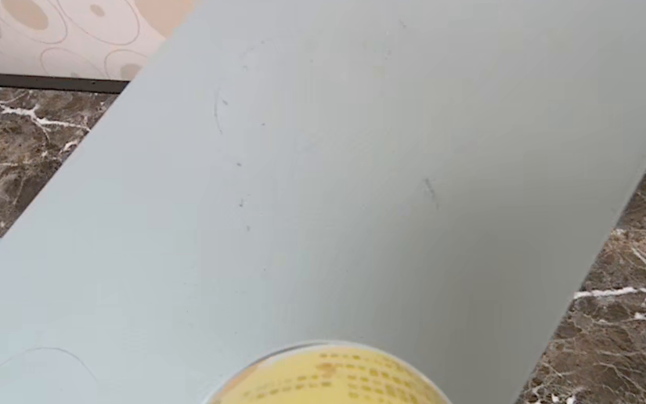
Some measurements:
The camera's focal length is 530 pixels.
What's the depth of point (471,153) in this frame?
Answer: Roughly 20.1 centimetres
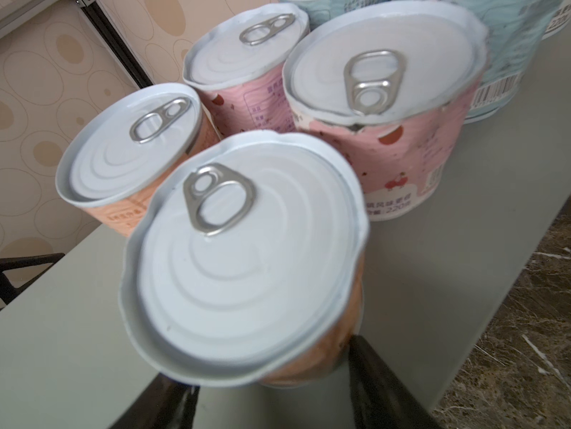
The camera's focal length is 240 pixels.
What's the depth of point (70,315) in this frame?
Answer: Roughly 14.4 centimetres
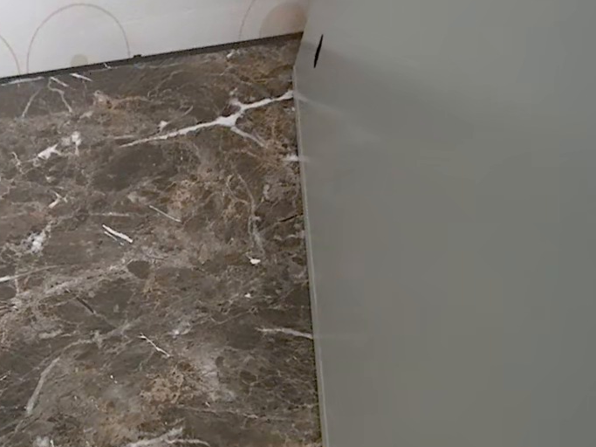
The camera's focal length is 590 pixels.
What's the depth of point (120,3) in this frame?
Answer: Roughly 56.6 centimetres
